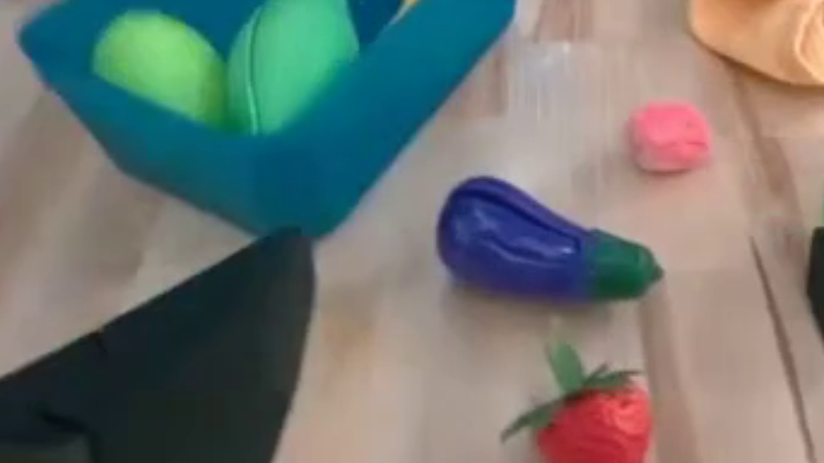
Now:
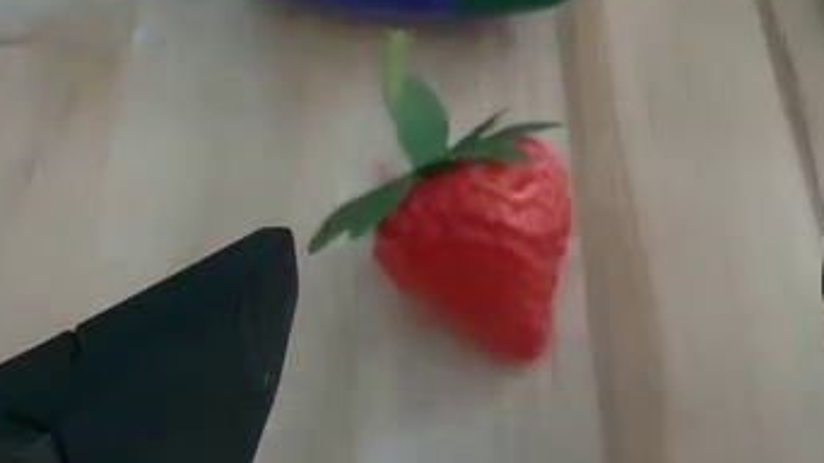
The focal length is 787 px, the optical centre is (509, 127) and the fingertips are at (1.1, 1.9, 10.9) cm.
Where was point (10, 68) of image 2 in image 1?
[310, 324]
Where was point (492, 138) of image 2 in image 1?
[607, 378]
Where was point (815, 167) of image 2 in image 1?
[802, 405]
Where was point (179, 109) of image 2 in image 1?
[411, 353]
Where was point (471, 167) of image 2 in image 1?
[596, 394]
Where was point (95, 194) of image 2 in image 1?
[364, 404]
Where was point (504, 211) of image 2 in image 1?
[615, 421]
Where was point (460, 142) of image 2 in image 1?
[588, 379]
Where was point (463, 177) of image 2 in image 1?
[592, 399]
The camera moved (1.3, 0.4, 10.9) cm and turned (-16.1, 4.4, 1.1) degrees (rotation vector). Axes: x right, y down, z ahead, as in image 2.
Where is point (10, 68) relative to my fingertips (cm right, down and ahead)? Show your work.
Match in image 1: (310, 324)
Lens distortion: small
Corrected for the turn = (310, 324) rotated by (16.1, -4.4, -1.1) degrees = (253, 105)
Parallax in x = 253 - 10 = 243 px
Pixels from centre = 253 - 509 = -256 px
Depth = (focal length * move right - pixels from centre * move ahead) / parallax = (787 * 1.3 - (-256) * 10.9) / 243 = (1023.1 - (-2790.4)) / 243 = 3813.5 / 243 = 15.7 cm
Right of the camera = (x - centre x) * depth / focal length = (10 - 509) * 15.7 / 787 = -10.0 cm
Down from the camera = (y - centre y) * depth / focal length = (68 - 127) * 15.7 / 787 = -1.2 cm
Offset = (right, down, depth) - fingertips = (-10.0, -1.2, 15.7) - (1.1, 1.9, 10.9) = (-11.1, -3.1, 4.8) cm
Between the fingers? no
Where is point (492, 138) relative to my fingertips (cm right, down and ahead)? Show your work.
Match in image 1: (607, 378)
Lens distortion: small
Corrected for the turn = (607, 378) rotated by (16.1, -4.4, -1.1) degrees = (545, 147)
Parallax in x = 545 - 492 = 53 px
Pixels from centre = 545 - 509 = 36 px
Depth = (focal length * move right - pixels from centre * move ahead) / parallax = (787 * 1.3 - 36 * 10.9) / 53 = (1023.1 - 392.4) / 53 = 630.7 / 53 = 11.9 cm
Right of the camera = (x - centre x) * depth / focal length = (492 - 509) * 11.9 / 787 = -0.3 cm
Down from the camera = (y - centre y) * depth / focal length = (138 - 127) * 11.9 / 787 = 0.2 cm
Offset = (right, down, depth) - fingertips = (-0.3, 0.2, 11.9) - (1.1, 1.9, 10.9) = (-1.4, -1.7, 1.0) cm
Between the fingers? maybe
